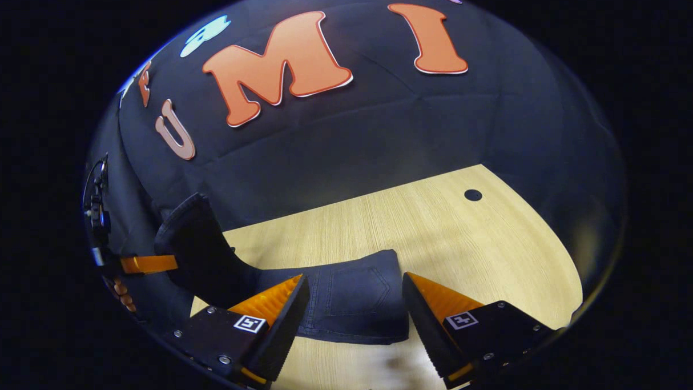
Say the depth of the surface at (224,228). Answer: The depth is 28.7 in.
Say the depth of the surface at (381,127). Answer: The depth is 17.1 in.
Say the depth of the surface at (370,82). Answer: The depth is 13.7 in.
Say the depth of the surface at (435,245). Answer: The depth is 14.3 in.
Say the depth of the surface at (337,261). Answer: The depth is 16.5 in.
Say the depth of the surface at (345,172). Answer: The depth is 21.1 in.
